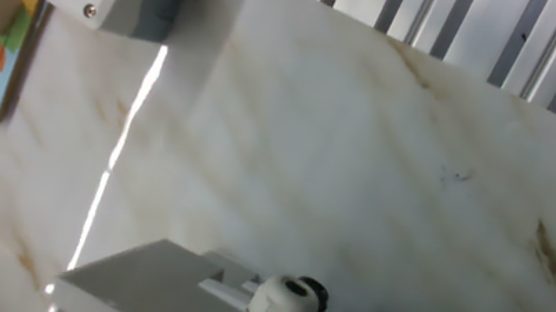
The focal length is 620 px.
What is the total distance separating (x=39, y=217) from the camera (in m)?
0.485

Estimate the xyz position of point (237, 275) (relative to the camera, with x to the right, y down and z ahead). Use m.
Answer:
(-0.026, 0.078, 0.409)

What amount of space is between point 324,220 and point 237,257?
0.069 meters

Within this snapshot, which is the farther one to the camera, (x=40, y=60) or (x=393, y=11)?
(x=40, y=60)

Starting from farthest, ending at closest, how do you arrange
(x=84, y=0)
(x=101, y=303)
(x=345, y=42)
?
(x=345, y=42) > (x=84, y=0) > (x=101, y=303)

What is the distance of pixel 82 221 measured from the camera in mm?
474

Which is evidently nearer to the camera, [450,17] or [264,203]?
[450,17]

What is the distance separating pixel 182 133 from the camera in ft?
1.457

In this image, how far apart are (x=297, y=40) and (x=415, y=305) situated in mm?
191

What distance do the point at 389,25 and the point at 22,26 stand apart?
0.260 metres

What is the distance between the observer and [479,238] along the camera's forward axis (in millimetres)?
383

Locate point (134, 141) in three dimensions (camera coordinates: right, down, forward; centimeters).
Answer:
(-10.1, -1.0, 45.6)

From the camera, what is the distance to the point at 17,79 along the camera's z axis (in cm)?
48.1

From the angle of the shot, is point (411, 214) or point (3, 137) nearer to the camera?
point (411, 214)

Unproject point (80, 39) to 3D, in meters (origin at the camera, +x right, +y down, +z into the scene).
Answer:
(-0.138, -0.082, 0.464)

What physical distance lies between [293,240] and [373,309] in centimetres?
7.1

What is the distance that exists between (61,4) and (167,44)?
7.9 centimetres

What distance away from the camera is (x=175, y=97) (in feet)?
1.456

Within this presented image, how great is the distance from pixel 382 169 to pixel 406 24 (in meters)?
0.093

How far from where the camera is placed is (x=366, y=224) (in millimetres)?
406

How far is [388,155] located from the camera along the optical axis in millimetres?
399

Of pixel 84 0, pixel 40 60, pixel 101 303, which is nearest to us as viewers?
pixel 101 303

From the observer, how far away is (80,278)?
0.271m
